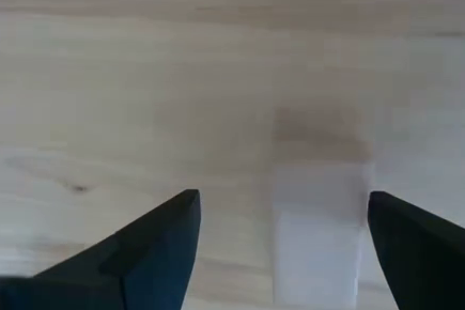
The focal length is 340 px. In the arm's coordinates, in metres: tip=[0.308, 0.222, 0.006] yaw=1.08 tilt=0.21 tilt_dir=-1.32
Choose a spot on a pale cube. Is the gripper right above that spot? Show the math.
Pale cube: at (318, 234)
Spot straight below the gripper: (287, 185)
Offset right in the picture: about 0.013 m
Offset up in the picture: about -0.019 m
Picture right, in the arm's axes = (cos(yaw), sin(yaw)) = (cos(1.08), sin(1.08)) = (0.471, 0.882)
Picture up, in the arm's axes = (-sin(yaw), cos(yaw)) = (-0.882, 0.471)
Move = offset right * picture right + offset up * picture up = 0.013 * (0.471, 0.882) + (-0.019) * (-0.882, 0.471) = (0.023, 0.003) m
Goal = tip + move = (0.308, 0.222) + (0.023, 0.003) = (0.331, 0.225) m
Length of the move = sqrt(0.023^2 + 0.003^2) = 0.023 m
Lined up (within 0.02 m)? 0.023 >= 0.02, so no
